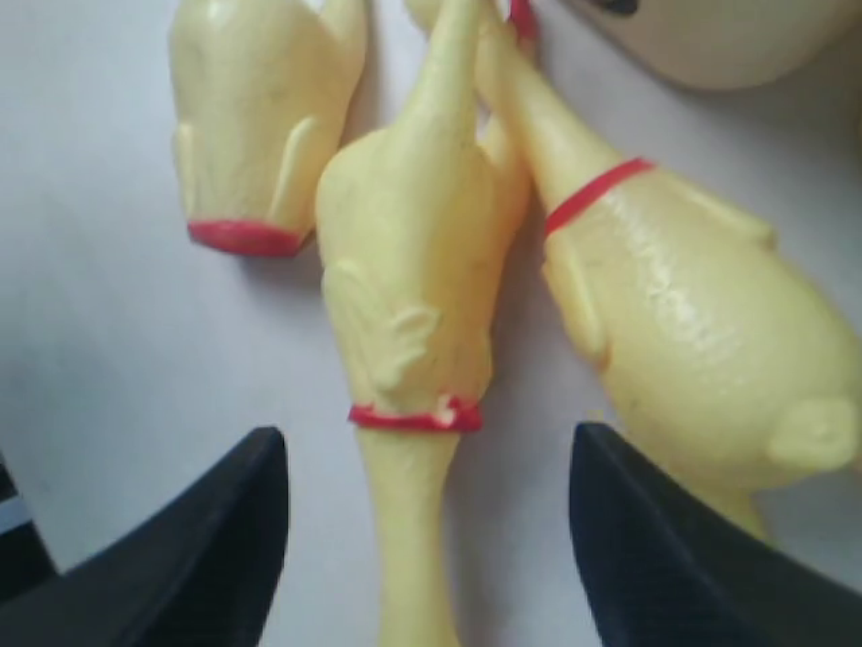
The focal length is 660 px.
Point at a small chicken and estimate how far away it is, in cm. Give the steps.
Pixel: (267, 70)
Opposite edges: (178, 128), (342, 128)
Span in pixels = 342 − 178 = 164 px
Actual span ≈ 7.4 cm
Distance = focal length × actual span / span in pixels = 660 × 7.4 / 164 = 29.8 cm
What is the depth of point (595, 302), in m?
0.238
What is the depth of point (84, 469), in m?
0.335
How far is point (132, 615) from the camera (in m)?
0.064
